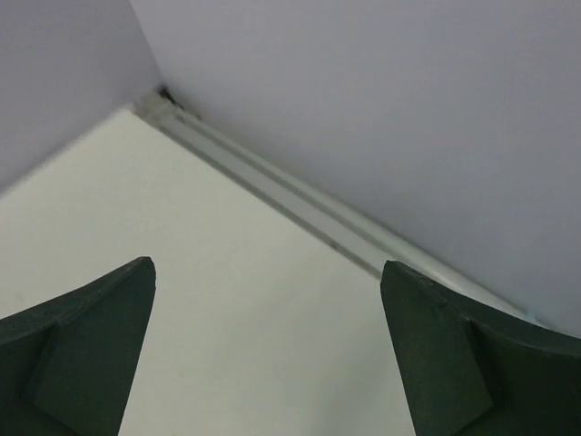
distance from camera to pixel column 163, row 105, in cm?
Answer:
61.4
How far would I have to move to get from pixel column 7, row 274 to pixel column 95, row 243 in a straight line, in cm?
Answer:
10.7
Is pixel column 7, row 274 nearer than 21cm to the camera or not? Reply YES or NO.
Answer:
NO
